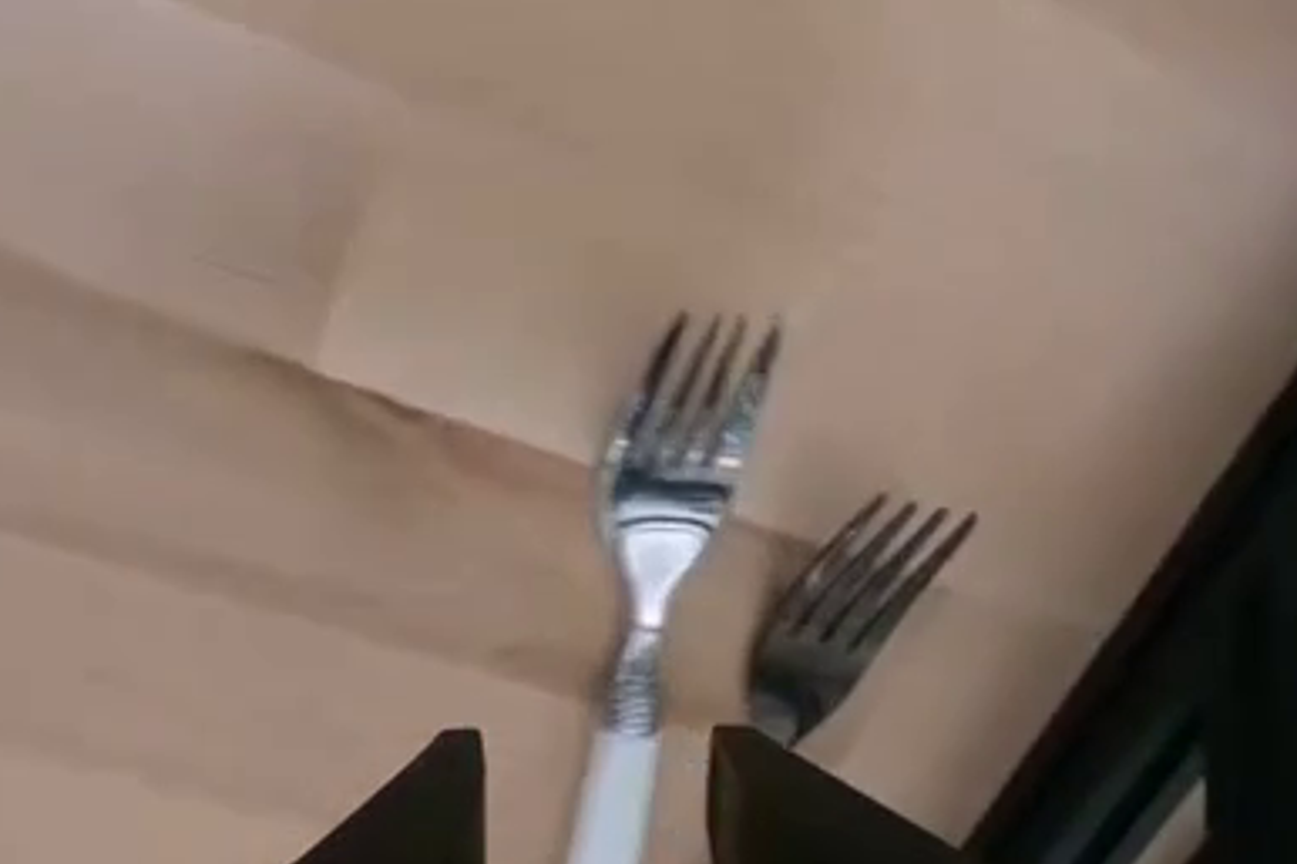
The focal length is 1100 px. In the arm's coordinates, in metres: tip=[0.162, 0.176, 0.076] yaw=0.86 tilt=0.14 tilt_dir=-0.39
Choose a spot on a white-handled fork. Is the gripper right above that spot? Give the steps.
White-handled fork: pixel (636, 727)
Going straight down, the gripper lands at: (544, 441)
Offset right in the picture: about 0.020 m
Offset up in the picture: about -0.059 m
Picture right, in the arm's axes = (cos(yaw), sin(yaw)) = (cos(0.86), sin(0.86)) = (0.652, 0.758)
Picture up, in the arm's axes = (-sin(yaw), cos(yaw)) = (-0.758, 0.652)
Move = offset right * picture right + offset up * picture up = 0.020 * (0.652, 0.758) + (-0.059) * (-0.758, 0.652) = (0.058, -0.023) m
Target = tip + move = (0.162, 0.176) + (0.058, -0.023) = (0.220, 0.153) m
Distance to move = sqrt(0.058^2 + (-0.023)^2) = 0.062 m
Lined up (within 0.02 m)? 0.062 >= 0.02, so no
